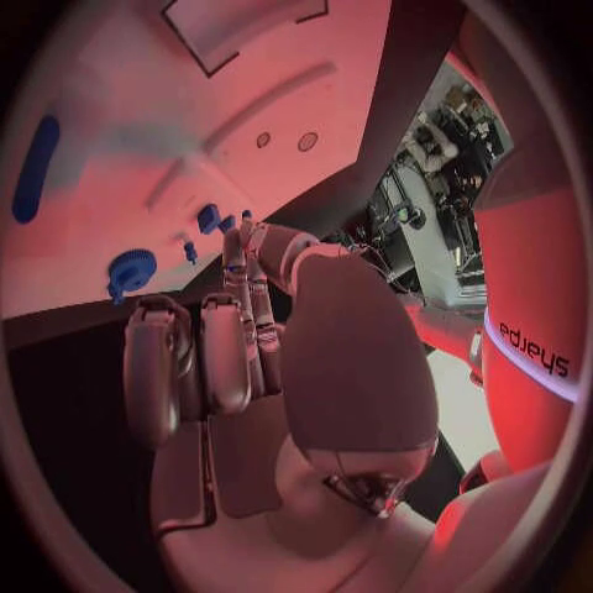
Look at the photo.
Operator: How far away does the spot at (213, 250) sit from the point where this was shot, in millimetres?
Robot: Roughly 248 mm
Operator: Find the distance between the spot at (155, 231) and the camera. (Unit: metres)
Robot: Roughly 0.131 m
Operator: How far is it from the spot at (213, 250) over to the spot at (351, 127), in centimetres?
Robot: Roughly 24.2 cm
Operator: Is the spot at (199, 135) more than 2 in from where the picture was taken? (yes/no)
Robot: Yes
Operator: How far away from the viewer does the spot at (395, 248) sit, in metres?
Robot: Roughly 1.286 m
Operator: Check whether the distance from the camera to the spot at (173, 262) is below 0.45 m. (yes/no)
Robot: Yes
